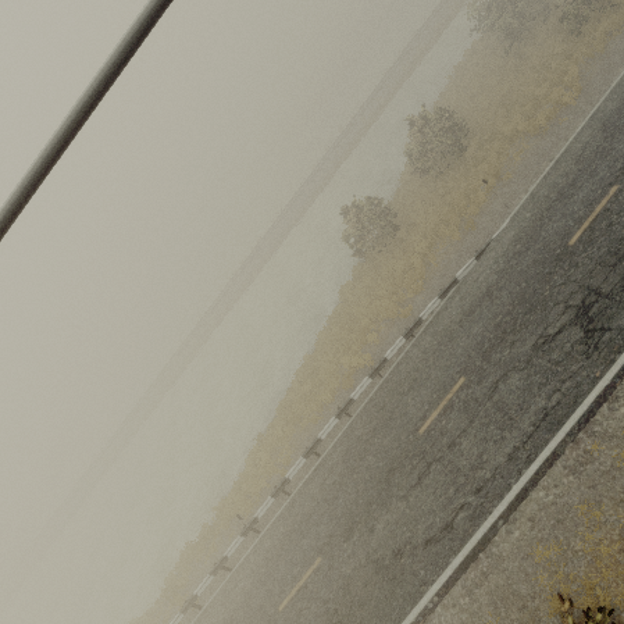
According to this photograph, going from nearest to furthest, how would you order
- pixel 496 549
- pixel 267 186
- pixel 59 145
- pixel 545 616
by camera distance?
pixel 59 145 < pixel 545 616 < pixel 496 549 < pixel 267 186

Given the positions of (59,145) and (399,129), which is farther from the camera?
(399,129)

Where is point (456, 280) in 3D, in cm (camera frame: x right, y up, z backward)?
(553, 121, -1693)

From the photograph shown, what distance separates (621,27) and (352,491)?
71.2 ft

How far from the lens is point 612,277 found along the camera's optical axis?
11.8 meters

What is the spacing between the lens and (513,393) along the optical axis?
12.0 meters

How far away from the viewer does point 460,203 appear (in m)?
20.7

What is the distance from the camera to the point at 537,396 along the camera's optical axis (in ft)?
37.6

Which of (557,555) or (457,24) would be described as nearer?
(557,555)

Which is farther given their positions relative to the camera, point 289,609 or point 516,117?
point 516,117

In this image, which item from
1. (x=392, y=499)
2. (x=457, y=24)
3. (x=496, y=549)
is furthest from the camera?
(x=457, y=24)

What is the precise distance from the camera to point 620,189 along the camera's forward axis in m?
13.2

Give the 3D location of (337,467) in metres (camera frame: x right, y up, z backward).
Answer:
(0.93, -5.75, -16.21)
